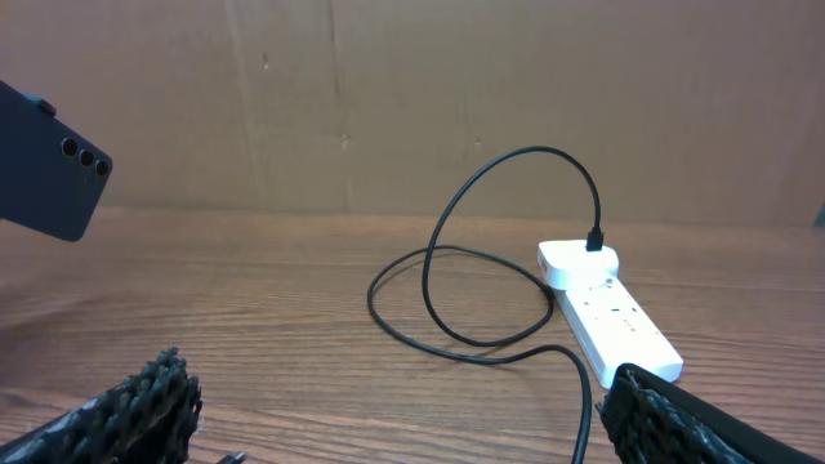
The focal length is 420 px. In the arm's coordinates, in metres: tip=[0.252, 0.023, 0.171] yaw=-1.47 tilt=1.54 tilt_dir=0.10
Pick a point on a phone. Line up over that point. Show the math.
Phone: pixel (56, 168)
Going straight down, the gripper lands: below the image
Error right in the image ≈ -0.251 m
Error up in the image ≈ 0.209 m
Image right, in the arm's axes = (cos(yaw), sin(yaw)) = (cos(-1.47), sin(-1.47)) = (0.101, -0.995)
Image up, in the arm's axes = (-sin(yaw), cos(yaw)) = (0.995, 0.101)
Move = error right × image right + error up × image up = -0.251 × (0.101, -0.995) + 0.209 × (0.995, 0.101) = (0.183, 0.271) m
New position = tip + move = (0.252, 0.023) + (0.183, 0.271) = (0.435, 0.294) m
Distance to move = √(0.183² + 0.271²) = 0.327 m
Lined up already (within 0.02 m)? 0.327 ≥ 0.02, so no
